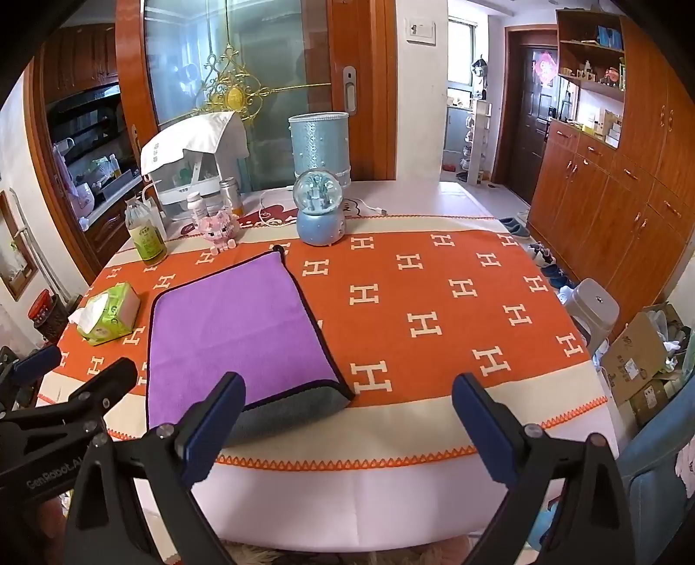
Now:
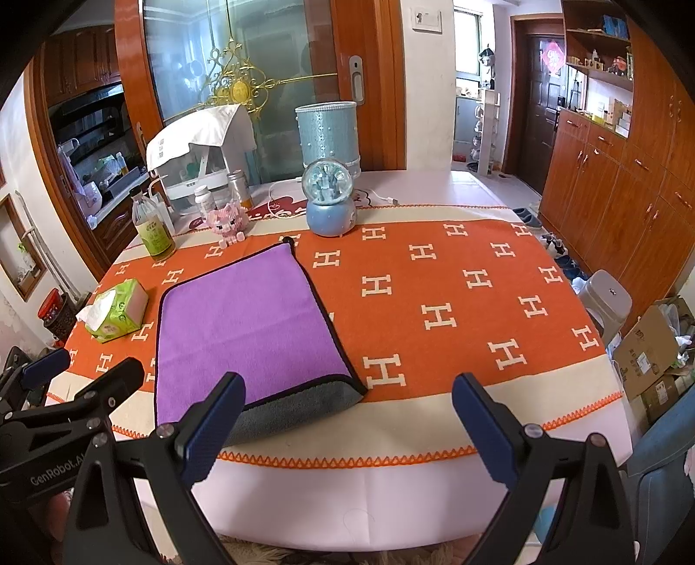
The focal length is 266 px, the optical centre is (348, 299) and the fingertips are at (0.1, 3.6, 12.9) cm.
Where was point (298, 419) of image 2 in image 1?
[287, 423]
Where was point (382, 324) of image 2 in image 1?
[369, 332]
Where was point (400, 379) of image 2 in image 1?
[386, 385]
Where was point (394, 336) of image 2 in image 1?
[381, 343]
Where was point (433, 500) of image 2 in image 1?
[422, 502]
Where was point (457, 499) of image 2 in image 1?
[444, 500]
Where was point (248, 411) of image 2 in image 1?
[243, 413]
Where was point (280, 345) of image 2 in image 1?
[268, 351]
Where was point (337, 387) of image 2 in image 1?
[325, 392]
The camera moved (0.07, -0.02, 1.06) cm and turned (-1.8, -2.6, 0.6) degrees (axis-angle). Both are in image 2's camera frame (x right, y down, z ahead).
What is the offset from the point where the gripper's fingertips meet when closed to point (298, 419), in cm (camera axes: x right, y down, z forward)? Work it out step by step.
Match in image 1: (287, 423)
Lens distortion: too large to triangulate
Depth by eye ≈ 27.1 cm
Right of the camera ≈ -5.6 cm
Down from the camera ≈ 13.3 cm
From the fingertips = (right, down, depth) − fingertips = (-5.6, 13.3, 27.1) − (0.1, 3.6, 12.9) = (-5.7, 9.7, 14.2) cm
Between the fingers? no
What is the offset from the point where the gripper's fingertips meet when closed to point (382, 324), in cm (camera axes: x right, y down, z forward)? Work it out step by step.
Match in image 1: (369, 332)
Lens distortion: small
Corrected for the turn = (369, 332) rotated by (1.8, 2.6, -0.6) degrees = (381, 323)
Parallax in x = 381 − 382 = -1 px, too small to triangulate
Depth by eye ≈ 37.0 cm
Right of the camera = (x − centre x) × depth / focal length = (382 − 348) × 37.0 / 266 = 4.7 cm
Down from the camera = (y − centre y) × depth / focal length = (324 − 299) × 37.0 / 266 = 3.5 cm
From the fingertips = (right, down, depth) − fingertips = (4.7, 3.5, 37.0) − (0.1, 3.6, 12.9) = (4.6, -0.1, 24.1) cm
Between the fingers? no
